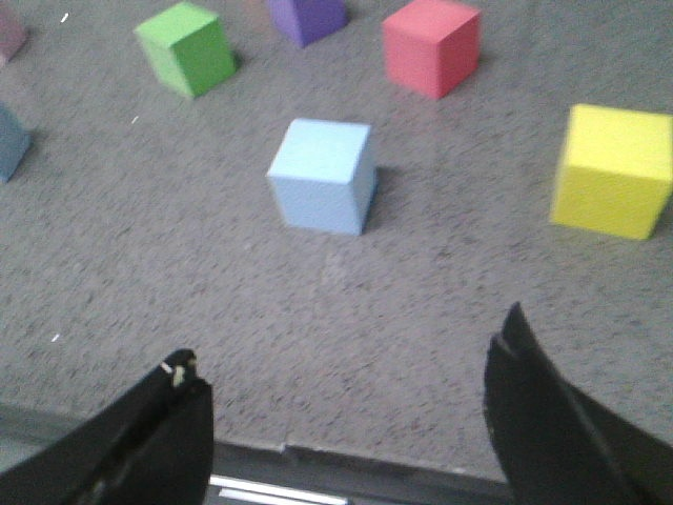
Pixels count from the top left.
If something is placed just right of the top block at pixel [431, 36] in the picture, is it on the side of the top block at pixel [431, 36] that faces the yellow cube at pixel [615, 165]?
yes
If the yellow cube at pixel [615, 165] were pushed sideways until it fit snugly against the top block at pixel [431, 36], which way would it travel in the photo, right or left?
left
